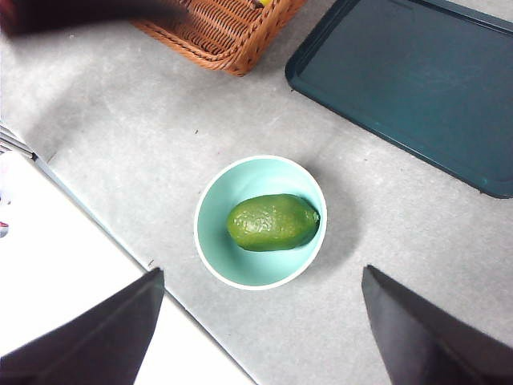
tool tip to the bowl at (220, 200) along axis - 22.3 centimetres
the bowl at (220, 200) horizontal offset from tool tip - 4.2 centimetres left
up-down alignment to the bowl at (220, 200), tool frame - 6.5 centimetres down
